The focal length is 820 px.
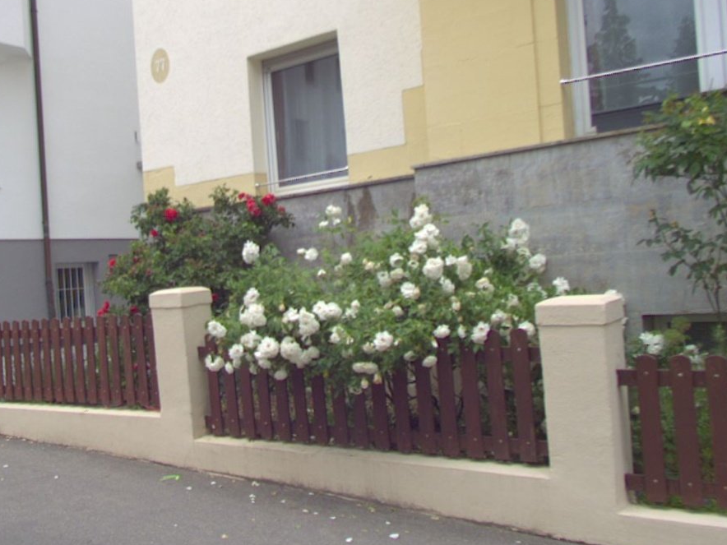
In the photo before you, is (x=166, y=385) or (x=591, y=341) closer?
(x=591, y=341)

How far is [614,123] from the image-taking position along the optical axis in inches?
233

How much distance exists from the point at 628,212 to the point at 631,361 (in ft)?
6.64

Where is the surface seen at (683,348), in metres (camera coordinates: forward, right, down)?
(3.99, 1.38, 0.33)

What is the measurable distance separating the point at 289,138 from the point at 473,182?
273cm

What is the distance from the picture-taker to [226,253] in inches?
299

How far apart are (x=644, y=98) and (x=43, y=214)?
10.0 metres

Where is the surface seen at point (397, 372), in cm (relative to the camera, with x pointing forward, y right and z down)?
(457, 17, 53)

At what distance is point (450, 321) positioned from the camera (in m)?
4.42

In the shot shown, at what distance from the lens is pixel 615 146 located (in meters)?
5.94

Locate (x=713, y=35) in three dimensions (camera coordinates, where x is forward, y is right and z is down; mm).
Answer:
(5986, 2262, -1527)

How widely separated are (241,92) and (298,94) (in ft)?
2.05

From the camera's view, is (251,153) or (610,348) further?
(251,153)

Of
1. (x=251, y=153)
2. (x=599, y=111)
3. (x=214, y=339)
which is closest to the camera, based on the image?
(x=214, y=339)

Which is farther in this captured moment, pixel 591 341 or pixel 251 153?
pixel 251 153

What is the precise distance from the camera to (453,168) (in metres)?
6.52

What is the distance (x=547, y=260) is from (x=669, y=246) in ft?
2.43

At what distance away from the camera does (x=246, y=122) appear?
8226mm

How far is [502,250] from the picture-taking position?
6.02 metres

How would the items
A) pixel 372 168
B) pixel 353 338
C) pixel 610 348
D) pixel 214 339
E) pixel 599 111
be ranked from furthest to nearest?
pixel 372 168, pixel 599 111, pixel 214 339, pixel 353 338, pixel 610 348

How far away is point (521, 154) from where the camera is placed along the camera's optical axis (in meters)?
6.24

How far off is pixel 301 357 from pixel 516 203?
7.72 feet

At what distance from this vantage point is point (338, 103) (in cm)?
822
